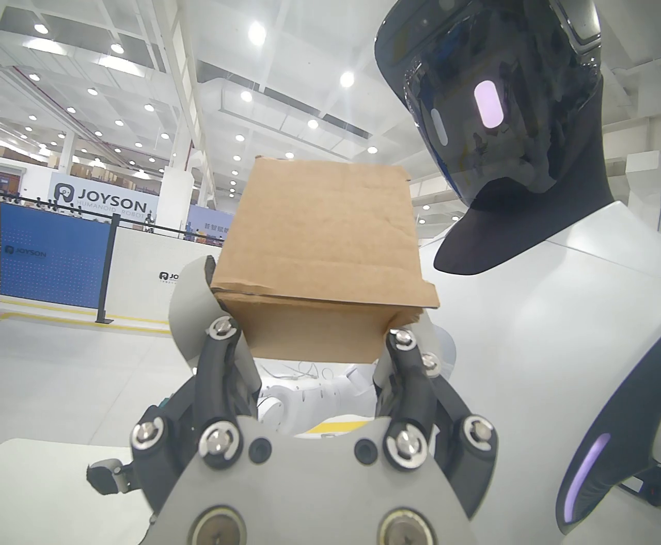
The distance from the camera to pixel (544, 303) comes out to 6.9 inches.
The distance from the camera to pixel (320, 283) comes out to 3.5 inches.
The distance from the camera to pixel (178, 192) comes out to 185.5 inches.
The distance from the camera to pixel (452, 126) comes out to 8.8 inches.
The distance from the camera to pixel (393, 281) comes out to 3.6 inches.
The distance from the camera to pixel (490, 409) comes out to 7.0 inches.
The 3D distance between pixel (452, 126) and pixel (537, 356) comes to 8.2 inches.
Pixel (537, 356) is at a depth of 6.4 inches.
